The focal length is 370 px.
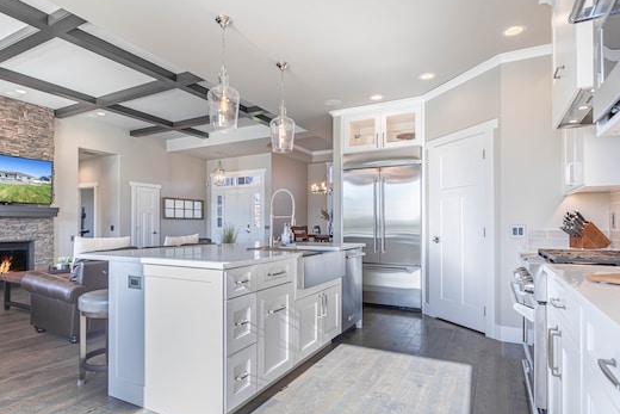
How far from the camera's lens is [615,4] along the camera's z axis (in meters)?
1.15

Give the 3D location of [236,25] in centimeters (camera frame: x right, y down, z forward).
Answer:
(-62, -150, 308)

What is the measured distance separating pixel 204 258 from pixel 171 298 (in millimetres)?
289

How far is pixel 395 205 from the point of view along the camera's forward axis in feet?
16.0

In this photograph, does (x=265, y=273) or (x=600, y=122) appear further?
(x=265, y=273)

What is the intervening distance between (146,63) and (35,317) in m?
3.12

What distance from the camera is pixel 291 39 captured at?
3.36 meters

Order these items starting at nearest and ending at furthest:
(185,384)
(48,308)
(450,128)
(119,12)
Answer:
(185,384)
(119,12)
(48,308)
(450,128)

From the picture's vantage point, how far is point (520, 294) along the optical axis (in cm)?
236

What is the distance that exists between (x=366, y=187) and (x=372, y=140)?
684 millimetres

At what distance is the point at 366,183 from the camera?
16.7 feet

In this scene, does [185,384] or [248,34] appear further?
[248,34]

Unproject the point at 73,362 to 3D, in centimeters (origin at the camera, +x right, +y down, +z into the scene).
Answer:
(-190, 124, 279)

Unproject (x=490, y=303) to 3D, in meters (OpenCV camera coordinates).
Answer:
(1.78, 0.96, 3.75)

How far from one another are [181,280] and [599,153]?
8.96 feet

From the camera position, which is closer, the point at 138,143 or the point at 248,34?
the point at 248,34

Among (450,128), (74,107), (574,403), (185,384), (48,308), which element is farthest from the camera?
(74,107)

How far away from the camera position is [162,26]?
10.0 ft

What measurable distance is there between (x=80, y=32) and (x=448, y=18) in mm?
3500

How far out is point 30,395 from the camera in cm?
220

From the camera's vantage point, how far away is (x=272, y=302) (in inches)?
91.1

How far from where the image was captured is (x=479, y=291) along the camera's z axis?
392 cm

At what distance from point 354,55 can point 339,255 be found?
6.44ft
